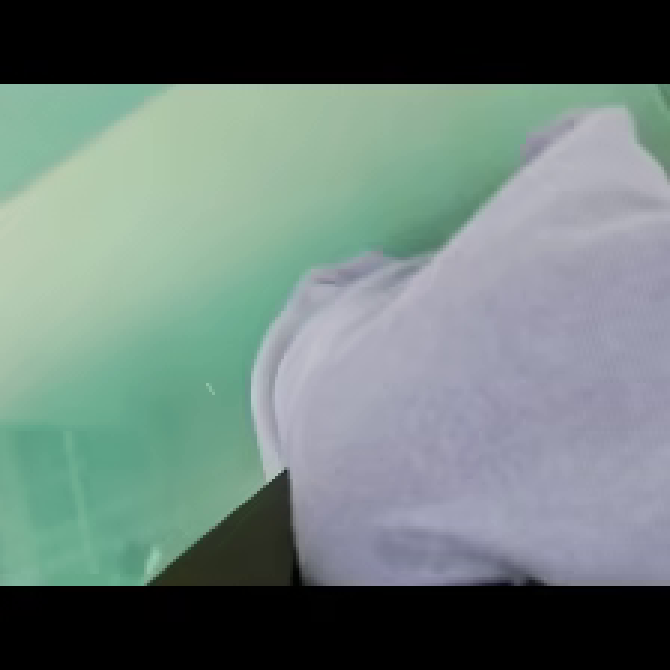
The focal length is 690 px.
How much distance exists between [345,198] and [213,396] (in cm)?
16.7

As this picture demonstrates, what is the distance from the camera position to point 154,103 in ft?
1.82

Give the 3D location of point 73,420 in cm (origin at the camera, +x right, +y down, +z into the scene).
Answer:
(-17.5, 3.9, 55.1)

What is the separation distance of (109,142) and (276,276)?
0.21m

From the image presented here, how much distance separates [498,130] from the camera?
0.43 meters

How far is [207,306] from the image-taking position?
50.8 centimetres

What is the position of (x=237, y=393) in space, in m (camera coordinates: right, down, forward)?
(-0.038, 0.015, 0.488)

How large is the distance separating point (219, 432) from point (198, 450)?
22mm

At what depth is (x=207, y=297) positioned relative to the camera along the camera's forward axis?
20.05 inches

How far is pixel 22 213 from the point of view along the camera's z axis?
0.60m

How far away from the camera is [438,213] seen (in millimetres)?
439

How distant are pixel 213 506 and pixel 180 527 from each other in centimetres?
3.1

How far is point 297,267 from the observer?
479 mm

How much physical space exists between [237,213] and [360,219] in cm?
9.8

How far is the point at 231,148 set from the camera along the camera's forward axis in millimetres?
516

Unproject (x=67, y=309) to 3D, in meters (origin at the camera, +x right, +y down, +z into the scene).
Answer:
(-0.185, -0.052, 0.568)

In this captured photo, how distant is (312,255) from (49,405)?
255 mm

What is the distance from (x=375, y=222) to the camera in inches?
18.01
